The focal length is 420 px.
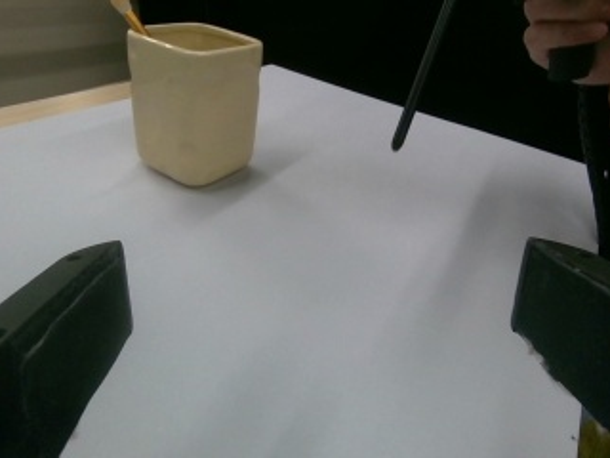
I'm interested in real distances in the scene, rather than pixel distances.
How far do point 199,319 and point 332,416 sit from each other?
89mm

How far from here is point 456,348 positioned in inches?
9.67

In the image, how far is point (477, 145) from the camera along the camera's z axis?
52.0 cm

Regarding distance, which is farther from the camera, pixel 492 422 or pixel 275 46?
pixel 275 46

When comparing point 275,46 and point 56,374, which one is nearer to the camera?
point 56,374

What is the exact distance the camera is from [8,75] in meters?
1.296

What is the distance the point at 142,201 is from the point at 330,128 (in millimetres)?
259

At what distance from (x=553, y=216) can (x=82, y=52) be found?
1641 millimetres

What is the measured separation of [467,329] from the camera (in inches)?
10.23

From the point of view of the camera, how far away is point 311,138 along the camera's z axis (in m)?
0.464

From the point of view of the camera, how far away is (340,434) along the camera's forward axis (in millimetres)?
191

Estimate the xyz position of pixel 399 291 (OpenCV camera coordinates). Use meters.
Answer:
(0.062, 0.041, 0.279)

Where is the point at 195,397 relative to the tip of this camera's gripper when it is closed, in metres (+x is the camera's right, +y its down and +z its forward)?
(-0.055, 0.072, 0.078)

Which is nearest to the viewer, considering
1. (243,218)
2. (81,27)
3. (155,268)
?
(155,268)

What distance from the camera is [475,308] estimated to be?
10.91 inches

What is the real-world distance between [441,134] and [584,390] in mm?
497

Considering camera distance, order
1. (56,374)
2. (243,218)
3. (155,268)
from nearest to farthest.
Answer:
(56,374) < (155,268) < (243,218)

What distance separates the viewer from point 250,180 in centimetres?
36.7

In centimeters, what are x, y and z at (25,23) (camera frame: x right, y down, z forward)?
(-90.7, -66.6, 128.0)

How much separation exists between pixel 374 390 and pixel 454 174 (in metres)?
0.294

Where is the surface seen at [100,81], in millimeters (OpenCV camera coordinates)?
(-811, -584, 1582)

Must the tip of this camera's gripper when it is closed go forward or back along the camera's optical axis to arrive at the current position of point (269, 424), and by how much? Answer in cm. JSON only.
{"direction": "forward", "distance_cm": 7.4}

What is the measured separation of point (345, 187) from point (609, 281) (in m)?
0.313

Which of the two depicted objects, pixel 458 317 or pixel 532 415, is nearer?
pixel 532 415

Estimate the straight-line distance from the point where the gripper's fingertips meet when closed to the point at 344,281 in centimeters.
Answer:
16.8

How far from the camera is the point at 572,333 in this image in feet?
0.255

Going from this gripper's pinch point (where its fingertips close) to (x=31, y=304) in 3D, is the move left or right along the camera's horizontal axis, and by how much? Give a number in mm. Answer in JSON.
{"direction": "left", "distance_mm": 45}
